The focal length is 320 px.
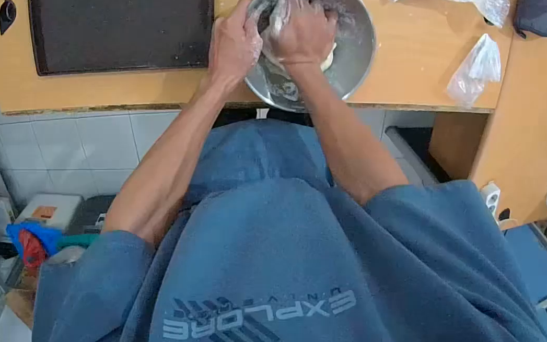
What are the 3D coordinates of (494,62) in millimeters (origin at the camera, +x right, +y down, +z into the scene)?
(479, -220, 542)

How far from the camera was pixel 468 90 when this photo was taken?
1.923 ft

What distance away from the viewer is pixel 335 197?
0.359 meters

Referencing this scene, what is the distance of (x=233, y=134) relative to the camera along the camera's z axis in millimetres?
531

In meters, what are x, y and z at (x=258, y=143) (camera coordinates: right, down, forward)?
(-0.023, -0.043, 0.509)

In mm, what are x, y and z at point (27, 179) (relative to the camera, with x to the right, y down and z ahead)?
(-1327, 80, 1364)

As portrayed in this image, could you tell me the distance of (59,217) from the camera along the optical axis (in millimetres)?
1359

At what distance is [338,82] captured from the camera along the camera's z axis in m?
0.551

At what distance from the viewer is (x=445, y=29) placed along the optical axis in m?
0.533

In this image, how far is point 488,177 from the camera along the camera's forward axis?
0.774 metres

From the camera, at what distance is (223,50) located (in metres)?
0.420

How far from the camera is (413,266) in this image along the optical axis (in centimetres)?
23.9
